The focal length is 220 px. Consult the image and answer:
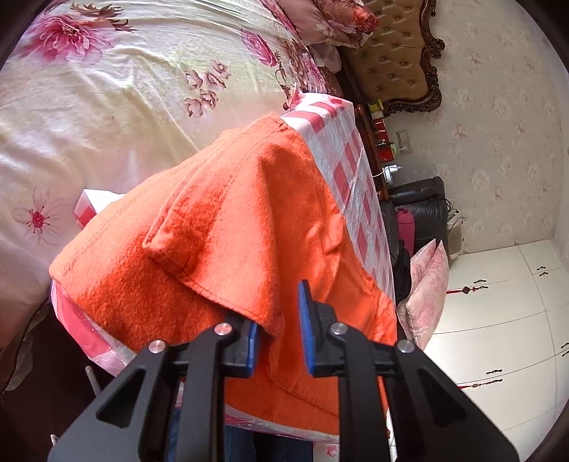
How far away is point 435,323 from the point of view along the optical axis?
3.476 ft

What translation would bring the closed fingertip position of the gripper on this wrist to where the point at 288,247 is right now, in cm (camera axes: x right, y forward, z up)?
(0.4, 2.4, 2.5)

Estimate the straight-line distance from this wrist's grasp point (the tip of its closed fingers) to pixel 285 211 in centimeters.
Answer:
5.9

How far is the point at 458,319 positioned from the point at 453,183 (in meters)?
1.027

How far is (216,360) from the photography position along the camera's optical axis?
6.0 cm

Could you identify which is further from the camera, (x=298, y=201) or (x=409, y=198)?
(x=409, y=198)

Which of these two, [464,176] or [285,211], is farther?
[464,176]

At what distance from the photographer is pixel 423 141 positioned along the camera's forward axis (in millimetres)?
1244

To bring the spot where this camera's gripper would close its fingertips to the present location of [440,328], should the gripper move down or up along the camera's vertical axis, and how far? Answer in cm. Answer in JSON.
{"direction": "down", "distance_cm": 64.2}

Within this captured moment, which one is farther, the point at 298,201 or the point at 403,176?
the point at 403,176

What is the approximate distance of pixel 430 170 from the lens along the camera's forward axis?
133.3 cm

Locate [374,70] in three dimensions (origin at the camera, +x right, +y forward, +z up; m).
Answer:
(0.592, 1.030, 1.058)

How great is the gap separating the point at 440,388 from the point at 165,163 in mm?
291

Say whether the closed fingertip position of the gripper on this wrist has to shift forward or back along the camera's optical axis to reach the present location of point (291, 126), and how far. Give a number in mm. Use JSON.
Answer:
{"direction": "forward", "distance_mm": 71}

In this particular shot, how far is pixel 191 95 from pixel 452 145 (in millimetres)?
1697

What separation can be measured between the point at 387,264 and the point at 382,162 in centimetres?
86.7

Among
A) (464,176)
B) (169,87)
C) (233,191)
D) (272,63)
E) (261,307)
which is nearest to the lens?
(261,307)

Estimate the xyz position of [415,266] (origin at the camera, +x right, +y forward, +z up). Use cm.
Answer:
(80.1, 114.7, -19.8)

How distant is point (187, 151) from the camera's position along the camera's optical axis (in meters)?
0.248

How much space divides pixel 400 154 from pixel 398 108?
0.351 m

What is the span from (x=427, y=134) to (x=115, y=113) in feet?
5.585

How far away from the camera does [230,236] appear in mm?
106

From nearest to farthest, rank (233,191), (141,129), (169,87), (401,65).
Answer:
(233,191)
(141,129)
(169,87)
(401,65)

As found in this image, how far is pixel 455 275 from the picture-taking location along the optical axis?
142.7 centimetres

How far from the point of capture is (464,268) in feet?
4.678

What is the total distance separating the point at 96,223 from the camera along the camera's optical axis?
7.4cm

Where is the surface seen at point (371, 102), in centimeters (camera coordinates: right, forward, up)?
(57.3, 115.2, 84.9)
